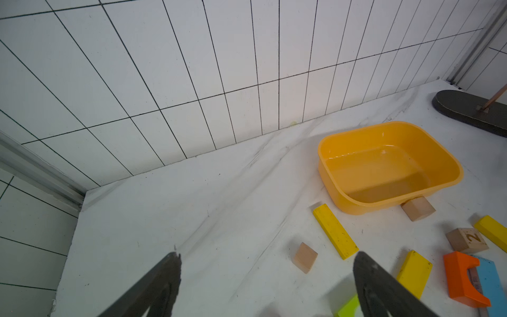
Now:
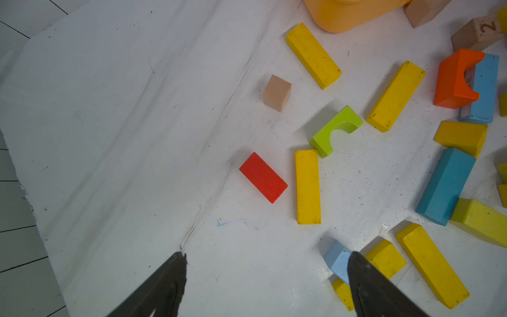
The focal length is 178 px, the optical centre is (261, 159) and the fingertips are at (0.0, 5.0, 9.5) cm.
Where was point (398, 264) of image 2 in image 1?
out of view
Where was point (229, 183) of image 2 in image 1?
out of view
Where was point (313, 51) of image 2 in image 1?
[334, 226]
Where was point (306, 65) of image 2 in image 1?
[329, 236]
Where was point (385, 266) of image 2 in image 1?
out of view
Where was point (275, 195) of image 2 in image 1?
out of view
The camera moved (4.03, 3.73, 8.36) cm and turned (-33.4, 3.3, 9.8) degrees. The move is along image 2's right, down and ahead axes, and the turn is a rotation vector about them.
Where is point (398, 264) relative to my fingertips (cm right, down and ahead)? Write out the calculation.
Same point in image 1: out of view, so can't triangulate
Depth by eye ≈ 21.7 cm
Right of the camera ≈ 16.6 cm
Down from the camera ≈ 12.0 cm
Offset = (right, down, depth) − fingertips = (16.6, 12.0, 21.7) − (0.0, 5.0, 9.5) = (16.6, 7.0, 12.2) cm
Between the fingers? no
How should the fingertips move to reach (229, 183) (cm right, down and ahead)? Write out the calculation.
Same point in image 1: out of view, so can't triangulate
Depth by eye ≈ 25.3 cm
Right of the camera ≈ -4.5 cm
Down from the camera ≈ 3.2 cm
Offset = (right, down, depth) − fingertips = (-4.5, 3.2, 25.3) − (0.0, 5.0, 9.5) = (-4.5, -1.8, 15.8) cm
Between the fingers? no
